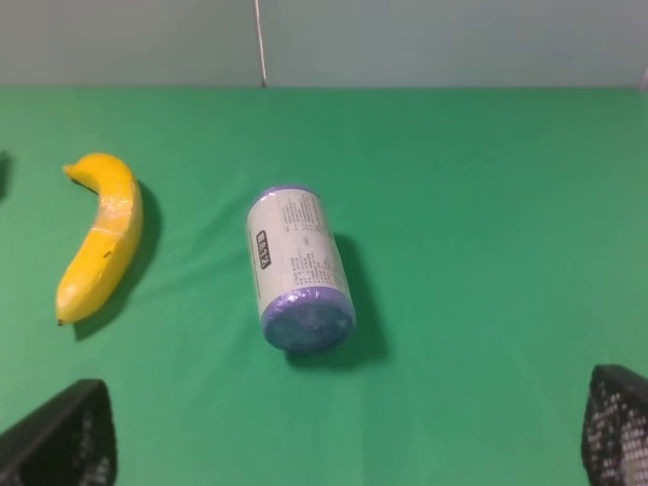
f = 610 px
Q: The banana right of the gripper?
A: no
Q: What's the remaining forward stroke to the banana?
A: 31.5 cm
Q: how far is the roll away from the gripper tips
A: 27.2 cm
